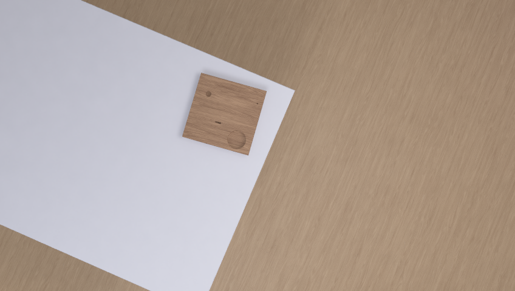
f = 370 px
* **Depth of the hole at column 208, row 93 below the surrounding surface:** 9 mm
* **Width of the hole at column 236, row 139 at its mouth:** 55 mm
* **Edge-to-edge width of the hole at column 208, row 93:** 16 mm
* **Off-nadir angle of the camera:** 4°
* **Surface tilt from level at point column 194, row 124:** 0°
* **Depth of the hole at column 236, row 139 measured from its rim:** 10 mm
